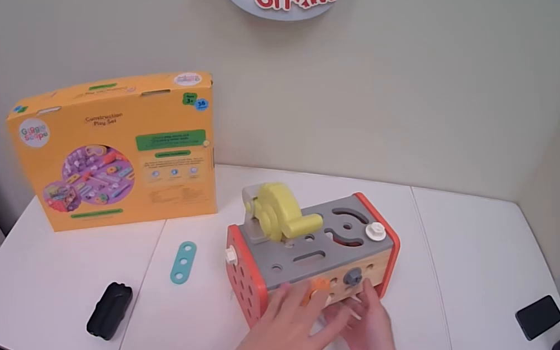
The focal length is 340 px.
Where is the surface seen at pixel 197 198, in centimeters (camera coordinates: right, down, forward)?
(-17.7, 4.9, 72.2)

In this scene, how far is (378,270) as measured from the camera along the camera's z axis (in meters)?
0.544

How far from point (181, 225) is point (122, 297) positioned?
0.727ft

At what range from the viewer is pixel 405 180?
2.836 feet

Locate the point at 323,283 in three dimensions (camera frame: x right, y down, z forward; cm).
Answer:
(6.5, 15.5, 47.6)

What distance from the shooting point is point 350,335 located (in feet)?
1.587

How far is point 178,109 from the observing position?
57.9 centimetres

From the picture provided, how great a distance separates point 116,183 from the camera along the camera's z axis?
636 mm

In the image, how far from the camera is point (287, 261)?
0.476 metres

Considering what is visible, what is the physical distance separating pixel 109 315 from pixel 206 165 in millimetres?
347

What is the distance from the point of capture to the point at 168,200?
700mm

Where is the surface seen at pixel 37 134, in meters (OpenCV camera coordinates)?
(-0.445, -0.092, 0.519)

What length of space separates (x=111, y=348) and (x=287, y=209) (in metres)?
0.403

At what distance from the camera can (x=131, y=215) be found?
0.698 m

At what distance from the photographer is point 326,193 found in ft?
2.671

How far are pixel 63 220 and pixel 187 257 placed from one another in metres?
0.310

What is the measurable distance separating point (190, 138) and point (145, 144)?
86 millimetres
